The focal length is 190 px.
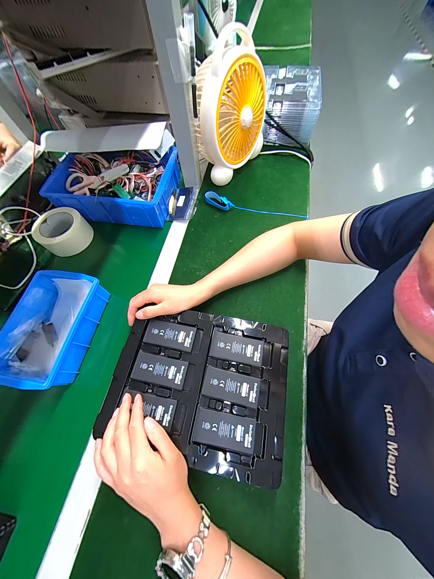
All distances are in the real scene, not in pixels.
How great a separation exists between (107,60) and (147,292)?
19.57 inches

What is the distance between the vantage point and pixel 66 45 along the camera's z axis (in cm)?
40.4

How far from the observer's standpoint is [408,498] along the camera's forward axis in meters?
0.166

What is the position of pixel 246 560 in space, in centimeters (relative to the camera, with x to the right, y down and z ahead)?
(3.7, 33.4, 24.0)

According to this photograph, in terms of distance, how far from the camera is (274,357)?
321 millimetres

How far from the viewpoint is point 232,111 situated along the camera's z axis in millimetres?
426

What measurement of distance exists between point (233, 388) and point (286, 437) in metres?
0.115

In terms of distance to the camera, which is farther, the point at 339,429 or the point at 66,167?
the point at 66,167

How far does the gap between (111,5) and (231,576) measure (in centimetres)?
92.7

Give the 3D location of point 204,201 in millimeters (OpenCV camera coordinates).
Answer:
(-33, -240, 527)

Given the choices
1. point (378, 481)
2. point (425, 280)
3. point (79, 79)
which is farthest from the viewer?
point (79, 79)

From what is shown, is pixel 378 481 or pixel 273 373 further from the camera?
pixel 273 373

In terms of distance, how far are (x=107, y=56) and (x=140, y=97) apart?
0.261ft

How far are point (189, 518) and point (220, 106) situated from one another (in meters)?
0.677

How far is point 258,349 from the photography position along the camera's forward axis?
32.8 centimetres

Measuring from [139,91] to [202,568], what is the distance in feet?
2.730

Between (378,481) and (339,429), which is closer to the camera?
(378,481)

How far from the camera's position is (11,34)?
40.0cm

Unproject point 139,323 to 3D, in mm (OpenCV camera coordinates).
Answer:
(-140, 62, 351)

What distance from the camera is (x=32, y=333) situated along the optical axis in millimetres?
375

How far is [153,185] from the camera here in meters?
0.527

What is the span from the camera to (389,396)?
20.9cm

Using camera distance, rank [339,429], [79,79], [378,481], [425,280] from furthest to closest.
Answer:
[79,79]
[339,429]
[378,481]
[425,280]
